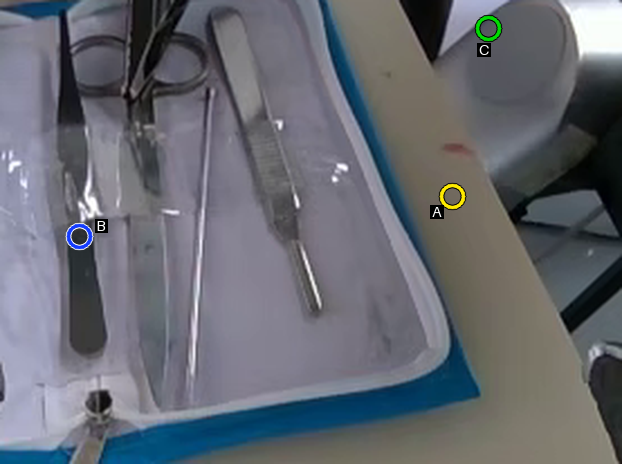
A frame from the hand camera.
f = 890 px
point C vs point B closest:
point B
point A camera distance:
26.2 cm
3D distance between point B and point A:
10.7 cm
